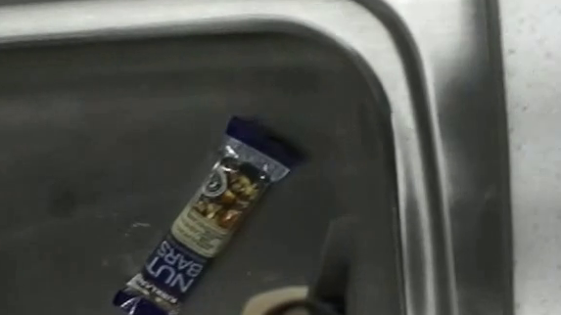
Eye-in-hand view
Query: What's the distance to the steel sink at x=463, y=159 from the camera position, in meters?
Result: Maybe 0.303 m.
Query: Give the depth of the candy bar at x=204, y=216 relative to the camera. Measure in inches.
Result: It's 18.6 in away.
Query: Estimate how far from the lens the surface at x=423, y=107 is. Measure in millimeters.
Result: Around 301 mm.
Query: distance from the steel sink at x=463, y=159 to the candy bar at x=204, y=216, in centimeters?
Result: Around 21.3 cm.
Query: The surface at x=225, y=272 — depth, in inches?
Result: Its depth is about 19.6 in.
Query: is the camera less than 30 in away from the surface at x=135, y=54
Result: yes
